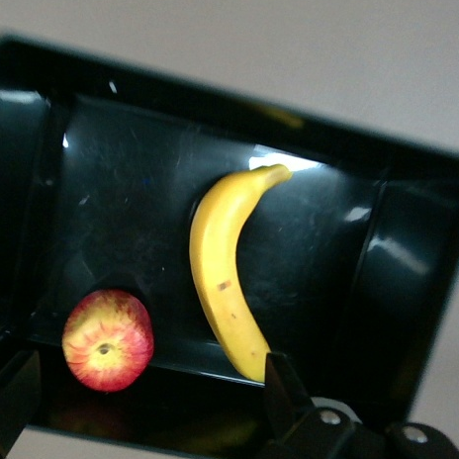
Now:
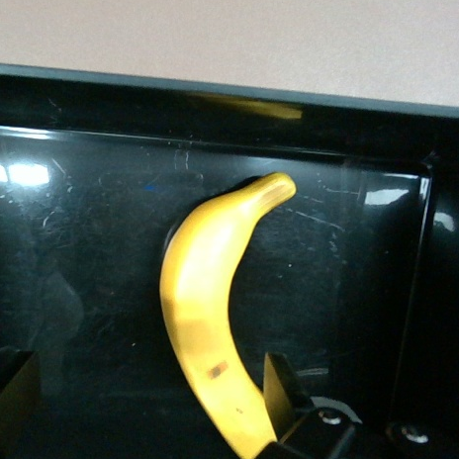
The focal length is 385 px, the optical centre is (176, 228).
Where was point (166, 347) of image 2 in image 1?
[185, 274]
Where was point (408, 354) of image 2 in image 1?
[351, 305]
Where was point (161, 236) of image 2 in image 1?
[194, 195]
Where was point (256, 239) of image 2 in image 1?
[259, 207]
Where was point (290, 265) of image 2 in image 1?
[280, 229]
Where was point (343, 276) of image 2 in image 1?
[315, 243]
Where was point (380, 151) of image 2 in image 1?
[351, 159]
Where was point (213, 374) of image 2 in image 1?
[220, 287]
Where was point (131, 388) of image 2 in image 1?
[155, 300]
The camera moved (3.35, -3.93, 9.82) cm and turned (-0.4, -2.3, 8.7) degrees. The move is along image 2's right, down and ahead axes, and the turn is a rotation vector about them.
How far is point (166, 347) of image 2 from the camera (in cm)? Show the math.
Same point in image 1: (185, 274)
Lens distortion: small
With the camera's turn undone = (185, 274) rotated by (0.4, 2.3, -8.7) degrees = (207, 268)
Disparity in y = 268 - 347 = -79 px
Pixels from centre = 268 - 228 = 40 px
Depth = (focal length * move down - pixels from centre * move ahead) / disparity = (385 * (-3.93) - 40 * 9.82) / (-79) = (-1513.05 - 392.8) / (-79) = -1905.85 / (-79) = 24.1 cm
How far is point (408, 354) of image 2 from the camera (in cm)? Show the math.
Same point in image 1: (351, 305)
Lens distortion: small
With the camera's turn undone = (351, 305) rotated by (0.4, 2.3, -8.7) degrees = (379, 275)
Disparity in y = 275 - 354 = -79 px
Pixels from centre = 275 - 228 = 47 px
Depth = (focal length * move down - pixels from centre * move ahead) / disparity = (385 * (-3.93) - 47 * 9.82) / (-79) = (-1513.05 - 461.54) / (-79) = -1974.59 / (-79) = 25.0 cm
